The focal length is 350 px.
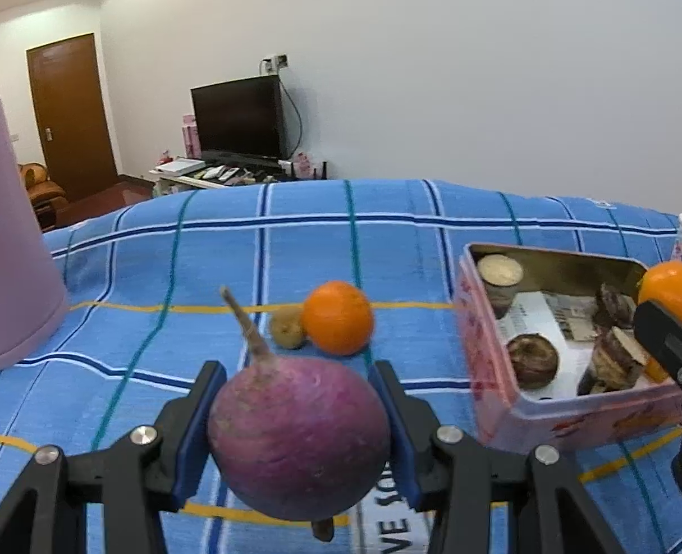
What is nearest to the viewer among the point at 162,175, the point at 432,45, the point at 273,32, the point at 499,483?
the point at 499,483

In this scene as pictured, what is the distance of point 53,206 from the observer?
2.240 m

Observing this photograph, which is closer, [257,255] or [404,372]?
[404,372]

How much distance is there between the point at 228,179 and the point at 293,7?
39.35 inches

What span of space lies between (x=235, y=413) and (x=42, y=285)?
279mm

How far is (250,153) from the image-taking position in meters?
1.765

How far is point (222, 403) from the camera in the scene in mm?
80

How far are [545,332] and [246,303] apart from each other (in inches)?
9.41

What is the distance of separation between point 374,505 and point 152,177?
3661 mm

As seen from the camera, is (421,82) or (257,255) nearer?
(257,255)

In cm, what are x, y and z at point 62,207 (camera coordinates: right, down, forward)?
(-253.8, -66.5, 235.1)

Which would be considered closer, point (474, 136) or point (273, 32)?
point (474, 136)

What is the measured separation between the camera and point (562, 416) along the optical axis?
131 millimetres

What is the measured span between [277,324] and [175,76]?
2.758m

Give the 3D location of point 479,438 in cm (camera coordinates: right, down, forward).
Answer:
(8.0, 8.8, 16.6)

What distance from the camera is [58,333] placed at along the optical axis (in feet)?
0.743

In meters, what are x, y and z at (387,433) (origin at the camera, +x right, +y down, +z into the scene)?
(0.013, 0.041, 0.085)

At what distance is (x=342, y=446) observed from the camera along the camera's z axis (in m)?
0.071

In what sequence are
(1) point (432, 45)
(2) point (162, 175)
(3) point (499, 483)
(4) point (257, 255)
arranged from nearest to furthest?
(3) point (499, 483) < (4) point (257, 255) < (1) point (432, 45) < (2) point (162, 175)

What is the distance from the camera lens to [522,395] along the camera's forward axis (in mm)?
133

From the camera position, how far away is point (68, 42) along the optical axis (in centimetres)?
235.9

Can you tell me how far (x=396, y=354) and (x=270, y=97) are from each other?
1.630 metres

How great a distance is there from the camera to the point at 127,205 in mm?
2952
